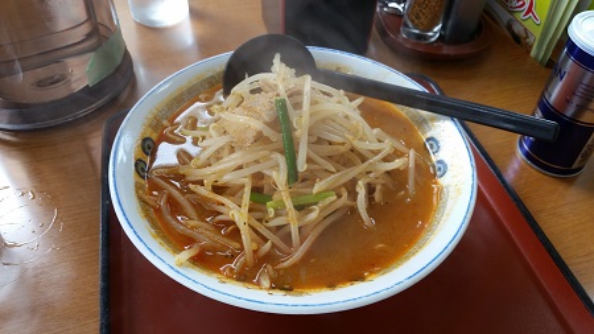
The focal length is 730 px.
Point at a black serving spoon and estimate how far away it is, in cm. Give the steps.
Pixel: (368, 87)
Edges: (234, 53), (556, 132)
Apparent size = sqrt((556 - 234)^2 + (132 - 53)^2) = 332 px
Real size: about 21.3 cm
Distance = focal length * real size / apparent size = 730 * 21.3 / 332 = 46.8 cm
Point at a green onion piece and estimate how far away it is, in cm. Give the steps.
Pixel: (287, 141)
Edges: (280, 99), (293, 182)
Apparent size = sqrt((293 - 280)^2 + (182 - 99)^2) = 84 px
Real size: about 4.8 cm
Distance = focal length * real size / apparent size = 730 * 4.8 / 84 = 41.7 cm
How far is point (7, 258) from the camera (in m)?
0.42
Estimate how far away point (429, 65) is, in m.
0.58
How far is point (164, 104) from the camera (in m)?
0.45
